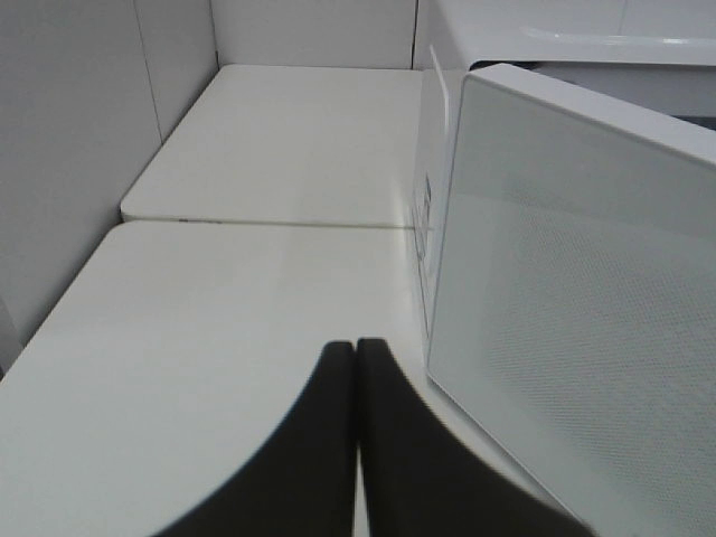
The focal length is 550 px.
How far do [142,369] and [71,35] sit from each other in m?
0.345

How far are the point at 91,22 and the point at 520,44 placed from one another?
46.3cm

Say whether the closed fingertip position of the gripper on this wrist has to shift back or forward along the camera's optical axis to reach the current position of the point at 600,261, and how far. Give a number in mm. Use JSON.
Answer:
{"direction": "forward", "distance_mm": 154}

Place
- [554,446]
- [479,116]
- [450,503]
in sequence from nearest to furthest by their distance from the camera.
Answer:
[450,503], [479,116], [554,446]

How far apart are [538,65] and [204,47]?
81.8 cm

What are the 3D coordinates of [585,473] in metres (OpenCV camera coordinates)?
(0.136, 0.136, 0.330)

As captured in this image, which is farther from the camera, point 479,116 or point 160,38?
point 160,38

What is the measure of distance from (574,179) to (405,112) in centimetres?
69.6

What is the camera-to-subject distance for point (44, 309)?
522mm

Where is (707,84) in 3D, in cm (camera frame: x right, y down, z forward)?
(22.2, -10.1, 35.2)

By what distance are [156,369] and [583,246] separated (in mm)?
345

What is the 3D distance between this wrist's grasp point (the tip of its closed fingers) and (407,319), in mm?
395

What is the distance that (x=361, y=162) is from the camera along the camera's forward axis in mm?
782

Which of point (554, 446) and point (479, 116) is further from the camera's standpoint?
point (554, 446)

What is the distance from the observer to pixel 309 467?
0.073 meters

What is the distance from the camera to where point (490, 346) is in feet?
1.200

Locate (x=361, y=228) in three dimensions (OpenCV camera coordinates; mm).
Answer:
(7, -18, 641)

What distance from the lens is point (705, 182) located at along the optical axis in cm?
22.1

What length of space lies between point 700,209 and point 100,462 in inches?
15.35

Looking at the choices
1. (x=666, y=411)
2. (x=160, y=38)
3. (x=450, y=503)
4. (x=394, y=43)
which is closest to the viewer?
(x=450, y=503)

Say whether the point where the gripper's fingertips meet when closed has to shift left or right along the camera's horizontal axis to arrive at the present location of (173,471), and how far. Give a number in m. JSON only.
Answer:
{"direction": "left", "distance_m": 0.124}

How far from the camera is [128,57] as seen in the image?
68.8 cm

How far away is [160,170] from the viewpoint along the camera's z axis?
0.749m

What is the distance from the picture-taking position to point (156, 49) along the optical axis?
786mm

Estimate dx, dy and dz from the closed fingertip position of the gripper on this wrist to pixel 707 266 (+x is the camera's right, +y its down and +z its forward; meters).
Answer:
(0.146, -0.022, 0.111)

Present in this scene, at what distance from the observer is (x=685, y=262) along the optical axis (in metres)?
0.239

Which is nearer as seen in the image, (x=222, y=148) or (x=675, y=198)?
(x=675, y=198)
